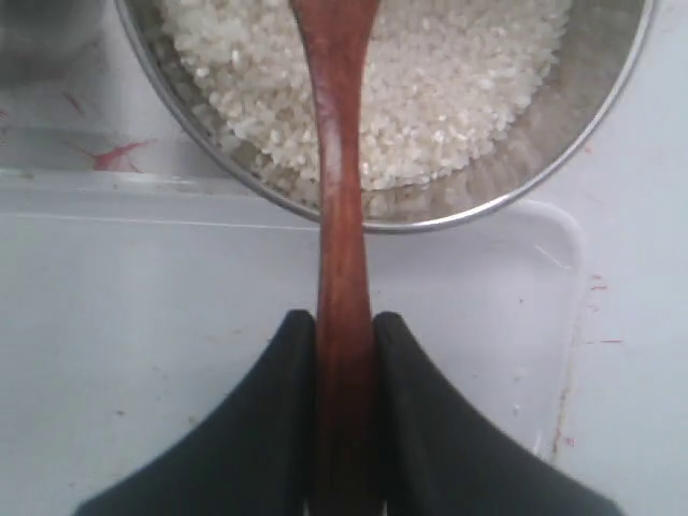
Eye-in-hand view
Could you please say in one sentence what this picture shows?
A reddish-brown utensil handle is held between dark gripper fingers, reaching over a metal bowl of white, rice-like grains.
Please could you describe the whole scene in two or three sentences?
The view looks down on a pale surface with some red marks, where a round metal bowl holds white grains that look like rice. A whitish, flat, rounded-corner object lies below the bowl. Two dark gripper fingers at the bottom hold a long reddish-brown handle that extends up over the bowl.
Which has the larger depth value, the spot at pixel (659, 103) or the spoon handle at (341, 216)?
the spot at pixel (659, 103)
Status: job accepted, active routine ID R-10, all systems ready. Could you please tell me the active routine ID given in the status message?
It is R-10.
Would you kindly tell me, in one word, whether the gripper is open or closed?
Closed
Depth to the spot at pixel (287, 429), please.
about 7.8 cm
